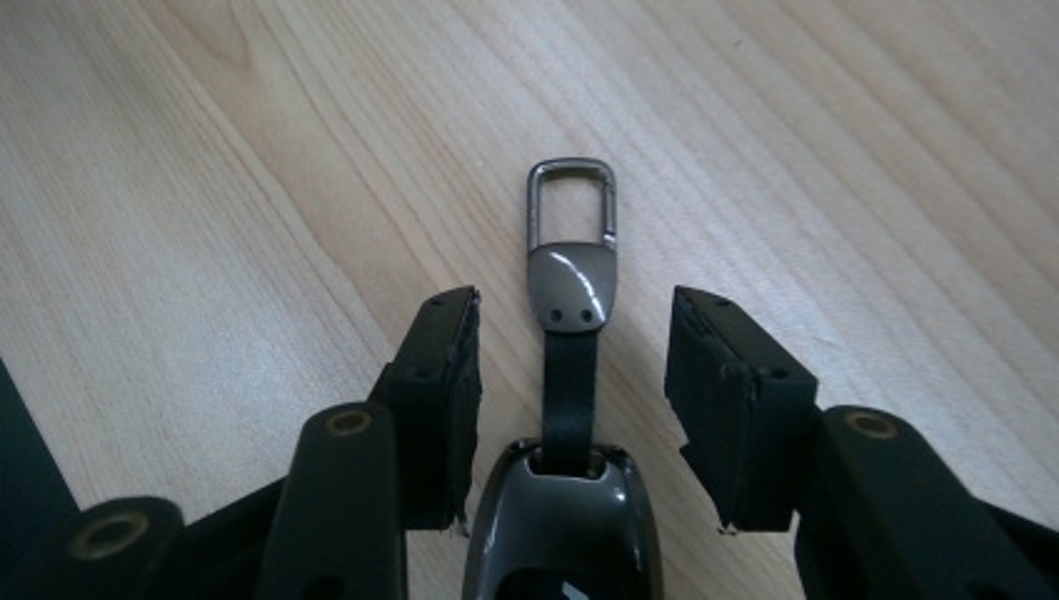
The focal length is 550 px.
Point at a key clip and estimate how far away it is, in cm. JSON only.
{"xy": [570, 278], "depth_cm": 12.2}
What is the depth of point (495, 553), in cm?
11.0
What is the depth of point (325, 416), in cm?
6.9
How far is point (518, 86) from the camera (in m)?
0.140
